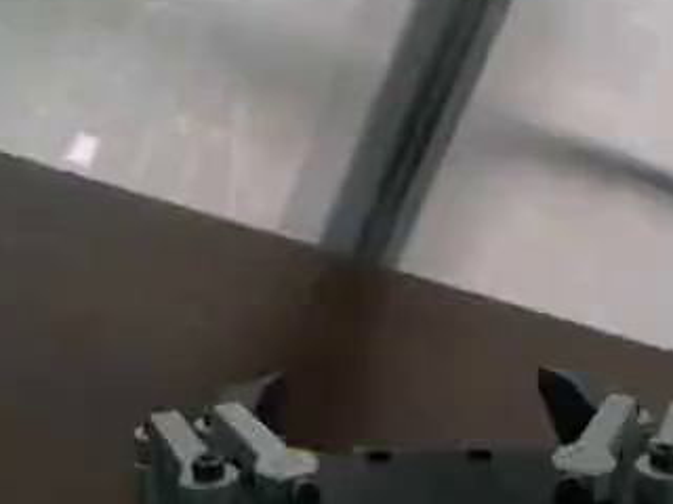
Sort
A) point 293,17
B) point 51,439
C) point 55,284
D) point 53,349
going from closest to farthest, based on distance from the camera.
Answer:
point 51,439, point 53,349, point 55,284, point 293,17

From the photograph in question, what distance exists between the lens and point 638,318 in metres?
0.951

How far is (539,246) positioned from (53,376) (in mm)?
665

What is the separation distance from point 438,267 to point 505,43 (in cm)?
28.6

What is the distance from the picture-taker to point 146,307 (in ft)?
1.477

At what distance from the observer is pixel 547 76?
78.9 cm

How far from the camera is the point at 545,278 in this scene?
2.972ft

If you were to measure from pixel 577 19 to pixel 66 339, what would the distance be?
0.644m

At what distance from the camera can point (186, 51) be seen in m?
0.721

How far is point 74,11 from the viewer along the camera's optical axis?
0.693 metres

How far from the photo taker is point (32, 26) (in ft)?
2.279

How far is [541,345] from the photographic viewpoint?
2.031 ft

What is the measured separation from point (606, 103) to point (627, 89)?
0.099ft

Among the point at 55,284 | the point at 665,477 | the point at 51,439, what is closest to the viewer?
the point at 665,477

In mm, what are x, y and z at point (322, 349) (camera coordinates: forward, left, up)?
(480, 8, -66)

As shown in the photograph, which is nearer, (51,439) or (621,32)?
(51,439)

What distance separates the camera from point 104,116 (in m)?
0.740

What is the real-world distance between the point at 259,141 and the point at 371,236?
17.2cm

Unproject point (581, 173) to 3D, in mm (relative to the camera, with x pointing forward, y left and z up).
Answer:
(847, -308, 99)

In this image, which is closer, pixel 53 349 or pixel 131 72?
pixel 53 349

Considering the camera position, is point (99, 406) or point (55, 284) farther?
point (55, 284)

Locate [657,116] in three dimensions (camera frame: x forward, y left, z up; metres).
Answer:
(0.828, -0.399, 0.168)

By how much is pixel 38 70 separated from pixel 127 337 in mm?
416
